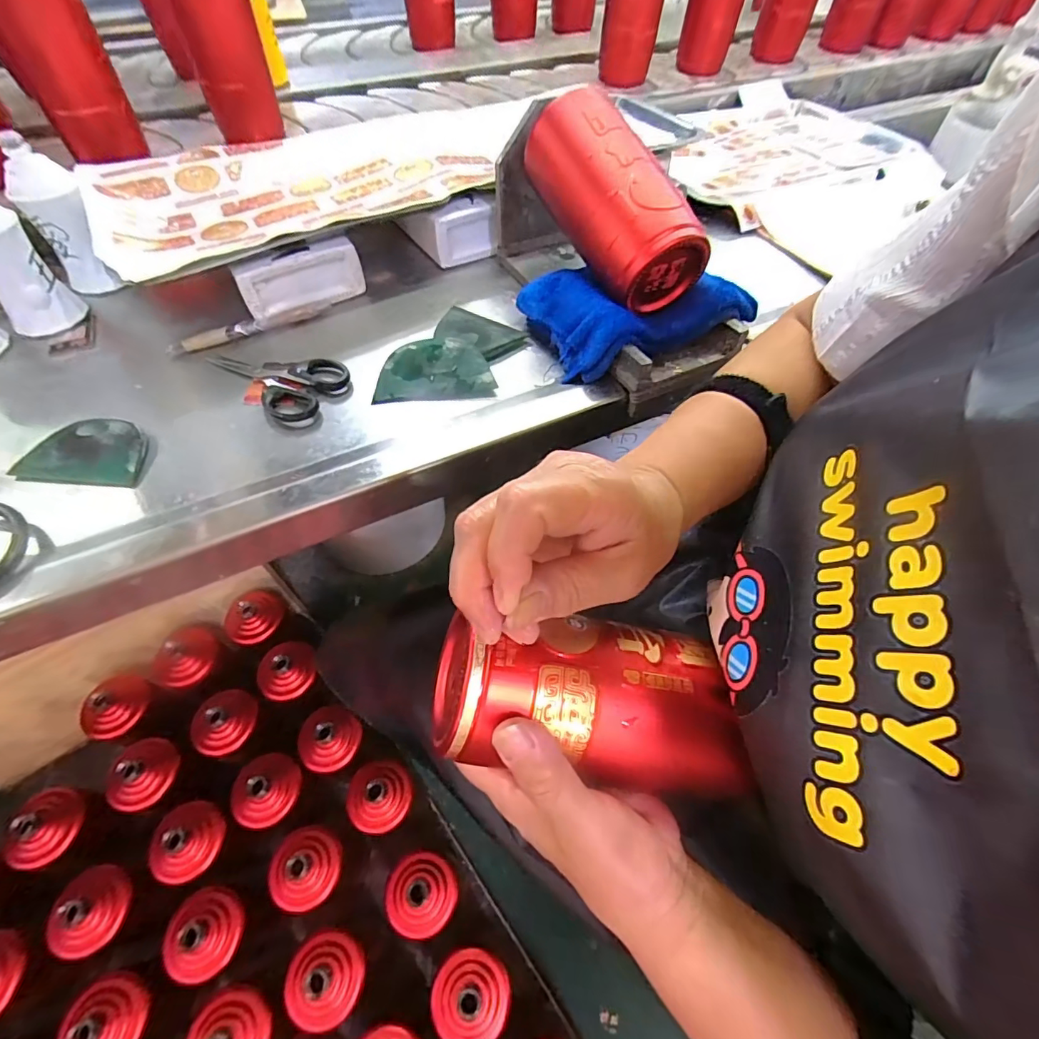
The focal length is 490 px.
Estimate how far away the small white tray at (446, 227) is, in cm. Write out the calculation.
Edge pixels: (398, 225), (493, 196)
Physical size ~ 10.2 cm
Size in pixels = sqrt((493 - 398)**2 + (225 - 196)**2) = 99 px
Distance = focal length * physical size / size in pixels = 490 * 10.2 / 99 = 50.5 cm
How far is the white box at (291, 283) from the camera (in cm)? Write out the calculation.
Edge pixels: (242, 297), (361, 263)
Physical size ~ 11.5 cm
Size in pixels = sqrt((361 - 242)**2 + (297 - 263)**2) = 124 px
Distance = focal length * physical size / size in pixels = 490 * 11.5 / 124 = 45.4 cm
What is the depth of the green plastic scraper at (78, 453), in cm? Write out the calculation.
Edge pixels: (13, 463), (144, 471)
Physical size ~ 9.6 cm
Size in pixels = sqrt((144 - 13)**2 + (471 - 463)**2) = 131 px
Distance = focal length * physical size / size in pixels = 490 * 9.6 / 131 = 35.9 cm
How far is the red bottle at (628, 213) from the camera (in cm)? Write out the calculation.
Edge pixels: (545, 105), (684, 294)
Physical size ~ 18.9 cm
Size in pixels = sqrt((684 - 545)**2 + (294 - 105)**2) = 235 px
Distance = focal length * physical size / size in pixels = 490 * 18.9 / 235 = 39.4 cm
